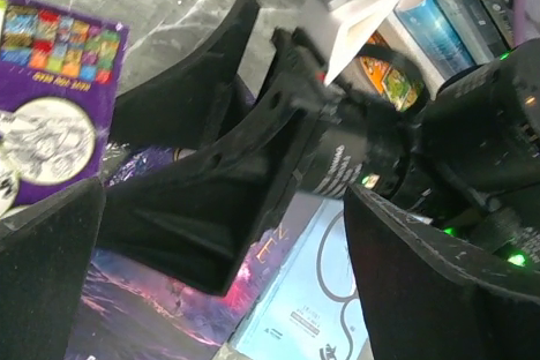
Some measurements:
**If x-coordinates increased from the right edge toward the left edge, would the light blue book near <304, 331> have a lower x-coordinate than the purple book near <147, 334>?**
yes

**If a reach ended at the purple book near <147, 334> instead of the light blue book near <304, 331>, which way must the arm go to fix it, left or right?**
right

